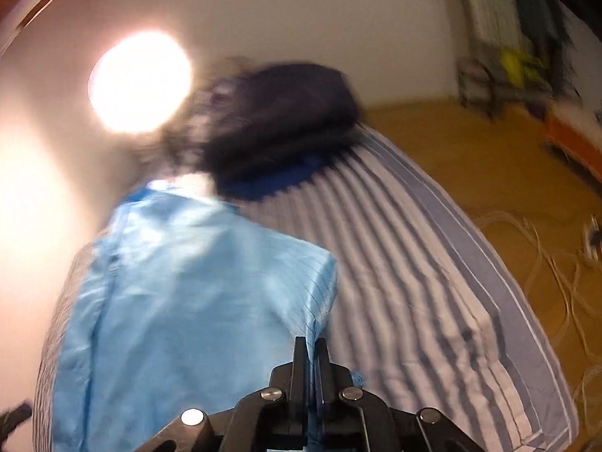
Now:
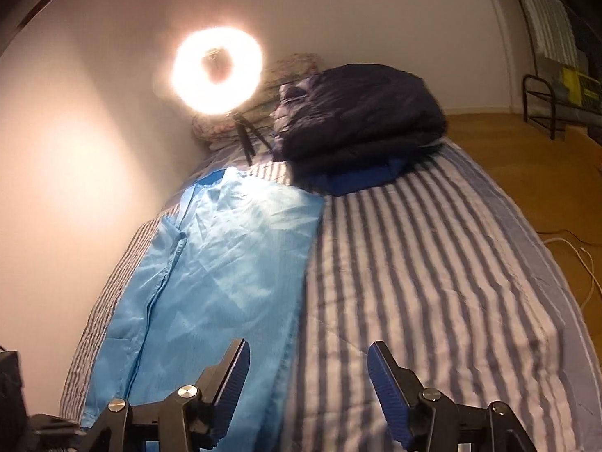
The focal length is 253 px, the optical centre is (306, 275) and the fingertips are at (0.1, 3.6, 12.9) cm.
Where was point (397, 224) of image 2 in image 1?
[314, 224]
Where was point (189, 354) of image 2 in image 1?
[137, 378]
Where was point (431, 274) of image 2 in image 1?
[351, 272]
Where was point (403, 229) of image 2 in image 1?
[320, 228]
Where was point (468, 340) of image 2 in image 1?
[393, 337]
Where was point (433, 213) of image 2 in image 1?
[351, 208]
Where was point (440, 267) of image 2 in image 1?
[361, 264]
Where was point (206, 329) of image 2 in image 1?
[148, 349]
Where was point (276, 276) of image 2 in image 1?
[202, 288]
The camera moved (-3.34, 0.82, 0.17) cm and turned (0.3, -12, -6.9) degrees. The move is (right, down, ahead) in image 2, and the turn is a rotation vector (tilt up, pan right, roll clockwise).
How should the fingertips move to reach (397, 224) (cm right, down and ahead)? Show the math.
Match in image 1: (314, 224)
Lens distortion: too large to triangulate
Depth by eye: about 30.7 cm
Right of the camera: about 11.9 cm
Down from the camera: about -6.6 cm
From the fingertips = (right, down, depth) - fingertips = (11.9, -6.6, 30.7) - (0.1, 3.6, 12.9) = (11.8, -10.2, 17.8) cm
Between the fingers? no
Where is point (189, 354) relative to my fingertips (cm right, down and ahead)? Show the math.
Match in image 1: (137, 378)
Lens distortion: too large to triangulate
Depth by eye: about 29.2 cm
Right of the camera: about -15.1 cm
Down from the camera: about 10.3 cm
From the fingertips = (right, down, depth) - fingertips = (-15.1, 10.3, 29.2) - (0.1, 3.6, 12.9) = (-15.2, 6.7, 16.3) cm
Between the fingers? no
